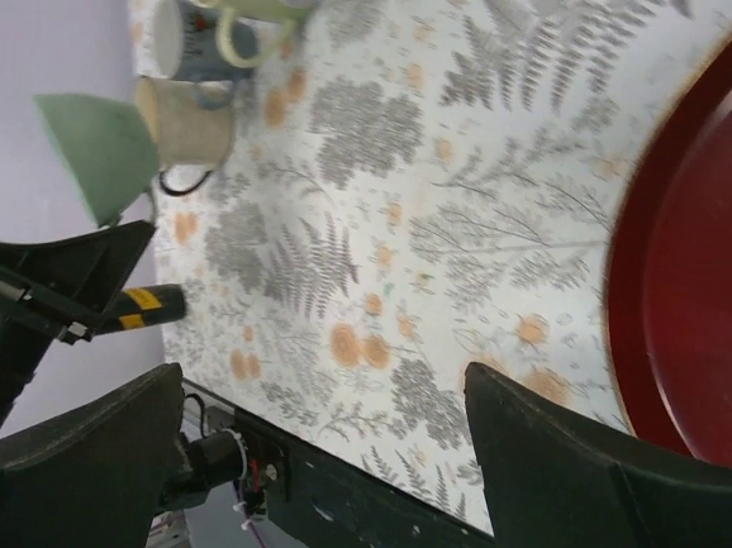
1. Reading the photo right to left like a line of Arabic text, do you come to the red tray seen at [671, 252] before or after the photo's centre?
before
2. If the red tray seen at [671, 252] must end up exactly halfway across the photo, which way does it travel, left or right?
left
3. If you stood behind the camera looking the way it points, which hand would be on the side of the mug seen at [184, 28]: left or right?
left
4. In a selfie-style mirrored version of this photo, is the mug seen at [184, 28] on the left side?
no
